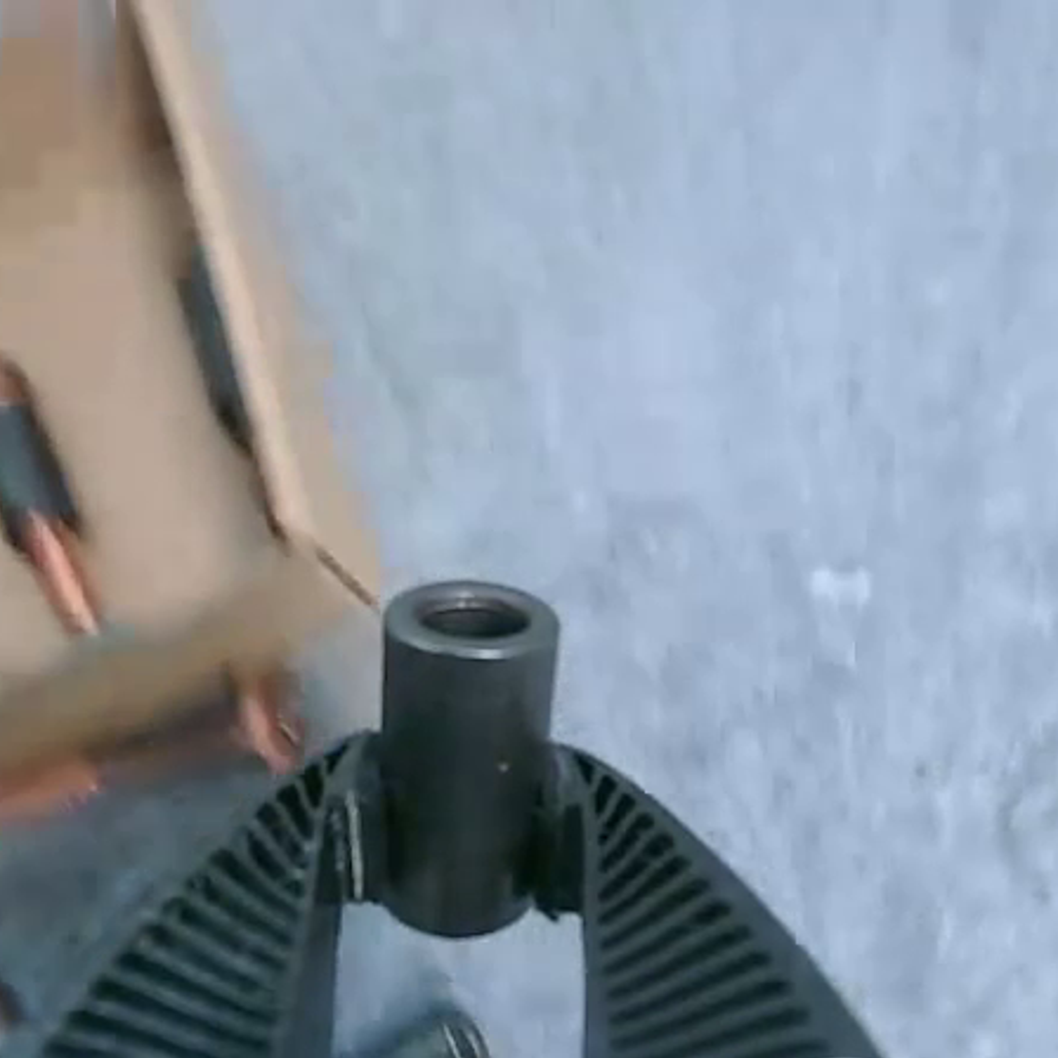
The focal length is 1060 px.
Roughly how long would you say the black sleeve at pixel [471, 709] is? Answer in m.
0.040 m
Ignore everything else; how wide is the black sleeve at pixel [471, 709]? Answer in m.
0.018 m
